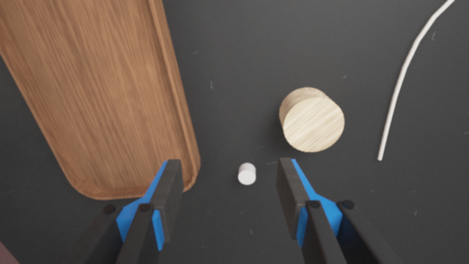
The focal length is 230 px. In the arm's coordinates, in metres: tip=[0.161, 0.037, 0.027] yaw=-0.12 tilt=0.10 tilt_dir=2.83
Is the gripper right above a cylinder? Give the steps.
Cylinder: pixel (311, 119)
Spot straight below the gripper: (237, 128)
Gap right in the image ≈ 0.056 m
Gap up in the image ≈ 0.022 m
Image right, in the arm's axes = (cos(yaw), sin(yaw)) = (cos(-0.12), sin(-0.12)) = (0.993, -0.120)
Image up, in the arm's axes = (-sin(yaw), cos(yaw)) = (0.120, 0.993)
Move = gap right × image right + gap up × image up = 0.056 × (0.993, -0.120) + 0.022 × (0.120, 0.993) = (0.058, 0.015) m
Goal = tip + move = (0.161, 0.037) + (0.058, 0.015) = (0.219, 0.052) m
Length of the move = √(0.058² + 0.015²) = 0.060 m
Lined up (within 0.02 m)? 0.060 ≥ 0.02, so no
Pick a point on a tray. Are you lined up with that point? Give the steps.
Tray: pixel (102, 90)
Spot straight below the gripper: (237, 128)
Gap right in the image ≈ -0.118 m
Gap up in the image ≈ 0.034 m
Image right, in the arm's axes = (cos(yaw), sin(yaw)) = (cos(-0.12), sin(-0.12)) = (0.993, -0.120)
Image up, in the arm's axes = (-sin(yaw), cos(yaw)) = (0.120, 0.993)
Move = gap right × image right + gap up × image up = -0.118 × (0.993, -0.120) + 0.034 × (0.120, 0.993) = (-0.113, 0.048) m
Goal = tip + move = (0.161, 0.037) + (-0.113, 0.048) = (0.048, 0.085) m
Length of the move = √((-0.113)² + 0.048²) = 0.123 m
Lined up (within 0.02 m)? 0.123 ≥ 0.02, so no
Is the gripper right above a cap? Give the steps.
Cap: pixel (247, 174)
Spot straight below the gripper: (237, 128)
Gap right in the image ≈ 0.011 m
Gap up in the image ≈ -0.040 m
Image right, in the arm's axes = (cos(yaw), sin(yaw)) = (cos(-0.12), sin(-0.12)) = (0.993, -0.120)
Image up, in the arm's axes = (-sin(yaw), cos(yaw)) = (0.120, 0.993)
Move = gap right × image right + gap up × image up = 0.011 × (0.993, -0.120) + (-0.040) × (0.120, 0.993) = (0.006, -0.041) m
Goal = tip + move = (0.161, 0.037) + (0.006, -0.041) = (0.167, -0.004) m
Length of the move = √(0.006² + (-0.041)²) = 0.041 m
Lined up (within 0.02 m)? 0.041 ≥ 0.02, so no
